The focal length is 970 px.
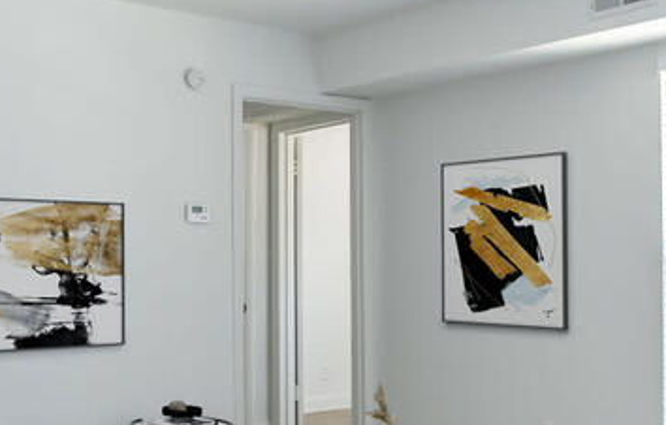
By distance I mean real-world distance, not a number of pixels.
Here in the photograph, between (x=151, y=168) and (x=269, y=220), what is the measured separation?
2.16 meters

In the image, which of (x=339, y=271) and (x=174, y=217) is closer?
(x=174, y=217)

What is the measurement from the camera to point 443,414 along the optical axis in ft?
19.7

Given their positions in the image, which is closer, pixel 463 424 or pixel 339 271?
pixel 463 424

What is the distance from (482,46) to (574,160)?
2.62 feet

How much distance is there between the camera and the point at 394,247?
6.40 m

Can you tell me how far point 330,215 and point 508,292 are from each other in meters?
3.06

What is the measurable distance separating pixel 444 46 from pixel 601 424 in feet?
7.33

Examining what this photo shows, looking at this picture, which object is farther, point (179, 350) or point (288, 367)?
point (288, 367)

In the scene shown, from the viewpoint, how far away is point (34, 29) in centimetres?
521

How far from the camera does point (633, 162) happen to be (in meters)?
4.90

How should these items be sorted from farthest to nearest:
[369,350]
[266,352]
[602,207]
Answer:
[266,352] → [369,350] → [602,207]

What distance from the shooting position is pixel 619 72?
16.3 ft

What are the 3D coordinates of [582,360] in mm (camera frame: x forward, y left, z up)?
(5138, -1347, -798)

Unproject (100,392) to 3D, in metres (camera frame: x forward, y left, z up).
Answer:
(5.32, 1.24, -0.97)

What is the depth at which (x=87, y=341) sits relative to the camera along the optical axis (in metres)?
5.27

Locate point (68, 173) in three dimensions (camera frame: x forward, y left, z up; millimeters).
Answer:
(5278, 1392, 202)

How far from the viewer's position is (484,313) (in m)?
5.70

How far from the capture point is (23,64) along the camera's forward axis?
16.9 ft

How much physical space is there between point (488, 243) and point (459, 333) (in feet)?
2.01

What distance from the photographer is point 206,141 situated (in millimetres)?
5773

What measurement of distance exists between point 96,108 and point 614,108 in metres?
2.78

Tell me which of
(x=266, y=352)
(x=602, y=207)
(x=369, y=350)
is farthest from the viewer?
(x=266, y=352)
